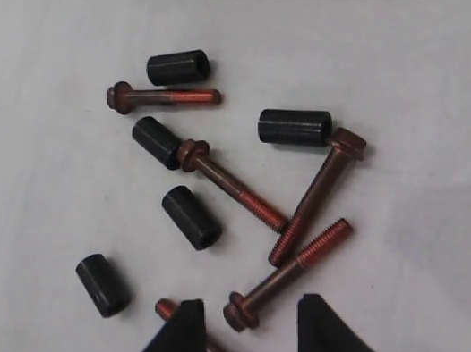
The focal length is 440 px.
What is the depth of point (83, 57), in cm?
29.8
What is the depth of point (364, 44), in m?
0.21
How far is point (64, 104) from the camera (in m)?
0.30
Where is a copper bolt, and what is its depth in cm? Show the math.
Pixel: (348, 148)
Endpoints: (290, 256), (354, 134)
Apparent span = √((354 − 290)² + (256 − 134)²) = 138 px
Real span ≈ 6.4 cm
Depth = focal length × real span ÷ apparent span = 440 × 6.4 ÷ 138 = 20.4 cm
